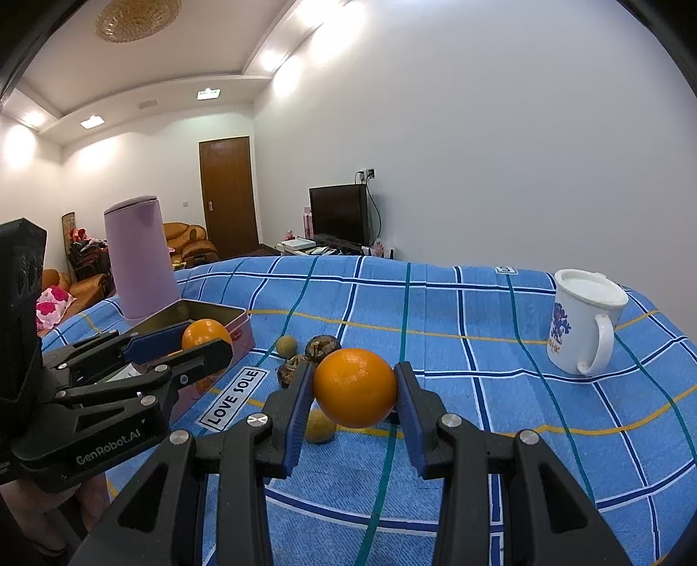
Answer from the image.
What's the camera's distance to pixel x=137, y=193, in feet?
approx. 9.4ft
Between pixel x=223, y=253 and pixel x=325, y=158, which is nearer the lens?
pixel x=325, y=158
closer to camera: pixel x=345, y=156 or pixel x=544, y=376?
pixel x=544, y=376
What depth does the camera see pixel x=349, y=192 at, in feet?
approx. 5.9ft
